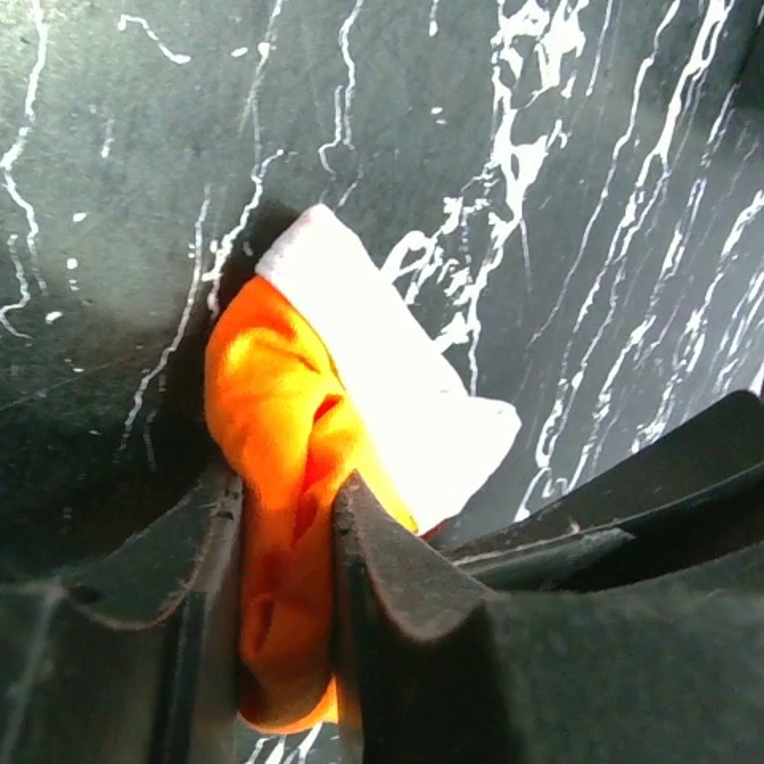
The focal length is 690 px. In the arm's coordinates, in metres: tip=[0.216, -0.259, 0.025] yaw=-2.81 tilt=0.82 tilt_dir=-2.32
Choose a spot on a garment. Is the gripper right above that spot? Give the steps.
Garment: pixel (331, 381)
Spot straight below the gripper: (244, 442)
Offset right in the picture: about 0.003 m
Offset up in the picture: about 0.025 m
Picture right, in the arm's axes = (cos(yaw), sin(yaw)) = (cos(-2.81), sin(-2.81)) = (-0.946, -0.326)
Picture up, in the arm's axes = (-sin(yaw), cos(yaw)) = (0.326, -0.946)
Move = offset right * picture right + offset up * picture up = 0.003 * (-0.946, -0.326) + 0.025 * (0.326, -0.946) = (0.005, -0.025) m
Target = tip + move = (0.216, -0.259) + (0.005, -0.025) = (0.221, -0.284) m
Distance to move = sqrt(0.005^2 + (-0.025)^2) = 0.025 m
Lined up (within 0.02 m)? 0.025 >= 0.02, so no
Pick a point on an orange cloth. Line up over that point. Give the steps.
Orange cloth: pixel (284, 422)
Spot straight below the gripper: (244, 442)
Offset right in the picture: about -0.011 m, ignoring height (the point only appears right of the landing spot because of the viewpoint)
Offset up in the picture: about 0.023 m
Picture right, in the arm's axes = (cos(yaw), sin(yaw)) = (cos(-2.81), sin(-2.81)) = (-0.946, -0.326)
Picture up, in the arm's axes = (-sin(yaw), cos(yaw)) = (0.326, -0.946)
Move = offset right * picture right + offset up * picture up = -0.011 * (-0.946, -0.326) + 0.023 * (0.326, -0.946) = (0.018, -0.018) m
Target = tip + move = (0.216, -0.259) + (0.018, -0.018) = (0.234, -0.277) m
Distance to move = sqrt(0.018^2 + (-0.018)^2) = 0.025 m
Lined up before moving (within 0.02 m)? 0.025 >= 0.02, so no
